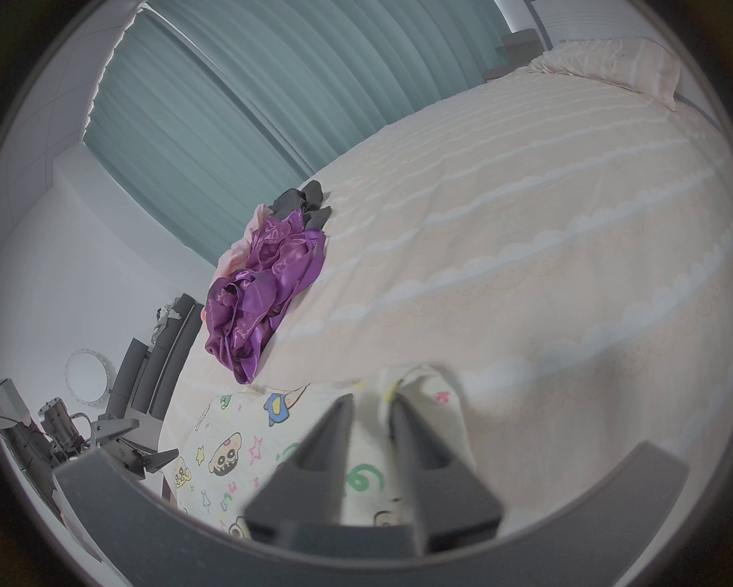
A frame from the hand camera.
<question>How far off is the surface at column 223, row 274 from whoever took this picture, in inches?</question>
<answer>Looks like 12.7 inches.</answer>
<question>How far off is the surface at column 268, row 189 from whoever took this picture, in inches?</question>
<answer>Looks like 52.5 inches.</answer>
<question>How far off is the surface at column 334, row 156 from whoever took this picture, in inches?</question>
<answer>Looks like 46.5 inches.</answer>
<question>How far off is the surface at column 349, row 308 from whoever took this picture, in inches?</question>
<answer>Looks like 7.3 inches.</answer>
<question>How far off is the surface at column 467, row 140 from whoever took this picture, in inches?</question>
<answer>Looks like 10.2 inches.</answer>
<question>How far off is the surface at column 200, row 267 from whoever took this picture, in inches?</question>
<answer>Looks like 68.4 inches.</answer>
